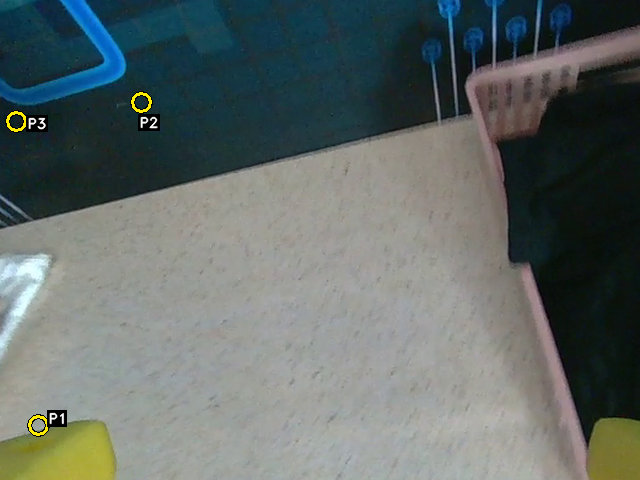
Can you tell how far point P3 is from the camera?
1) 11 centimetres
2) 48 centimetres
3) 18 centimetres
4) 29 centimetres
2
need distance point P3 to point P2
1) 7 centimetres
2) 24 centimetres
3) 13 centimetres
3
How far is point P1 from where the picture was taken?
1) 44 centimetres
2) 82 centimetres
1
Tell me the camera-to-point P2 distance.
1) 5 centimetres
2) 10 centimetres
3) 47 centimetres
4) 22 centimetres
3
